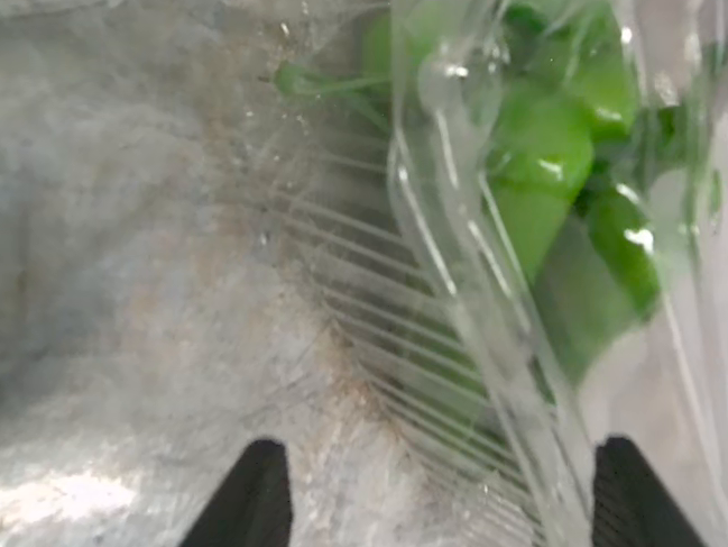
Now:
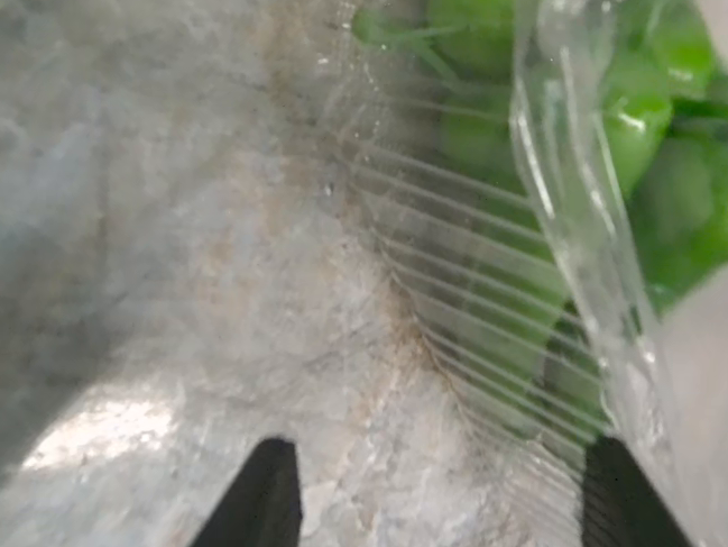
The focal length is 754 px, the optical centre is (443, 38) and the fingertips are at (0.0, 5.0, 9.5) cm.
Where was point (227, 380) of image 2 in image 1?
[155, 437]
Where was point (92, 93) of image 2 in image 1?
[12, 146]
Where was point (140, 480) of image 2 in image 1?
[62, 545]
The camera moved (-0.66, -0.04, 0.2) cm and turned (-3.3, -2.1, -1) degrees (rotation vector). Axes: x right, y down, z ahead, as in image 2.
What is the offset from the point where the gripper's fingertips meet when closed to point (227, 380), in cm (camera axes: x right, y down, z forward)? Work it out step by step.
In image 1: (155, 437)
Lens distortion: small
Without the rotation = (155, 437) rotated by (3.3, 2.1, 1) degrees = (187, 374)
Disparity in x = 187 - 227 = -40 px
Pixels from centre = 187 - 443 = -256 px
Depth = (focal length * move right - pixels from centre * move ahead) / disparity = (754 * (-0.66) - (-256) * 0.2) / (-40) = (-497.64 - (-51.2)) / (-40) = -446.44 / (-40) = 11.2 cm
Right of the camera ~ -3.2 cm
Down from the camera ~ 4.7 cm
From the fingertips = (right, down, depth) - fingertips = (-3.2, 4.7, 11.2) - (0.0, 5.0, 9.5) = (-3.2, -0.3, 1.7) cm
Between the fingers? no
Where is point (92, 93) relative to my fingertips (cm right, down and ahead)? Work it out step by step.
In image 1: (12, 146)
Lens distortion: small
Without the rotation = (12, 146) rotated by (3.3, 2.1, 1) degrees = (49, 93)
Disparity in x = 49 - 92 = -43 px
Pixels from centre = 49 - 443 = -394 px
Depth = (focal length * move right - pixels from centre * move ahead) / disparity = (754 * (-0.66) - (-394) * 0.2) / (-43) = (-497.64 - (-78.8)) / (-43) = -418.84 / (-43) = 9.7 cm
Right of the camera = (x - centre x) * depth / focal length = (92 - 443) * 9.7 / 754 = -4.5 cm
Down from the camera = (y - centre y) * depth / focal length = (93 - 38) * 9.7 / 754 = 0.7 cm
From the fingertips = (right, down, depth) - fingertips = (-4.5, 0.7, 9.7) - (0.0, 5.0, 9.5) = (-4.5, -4.3, 0.2) cm
Between the fingers? no
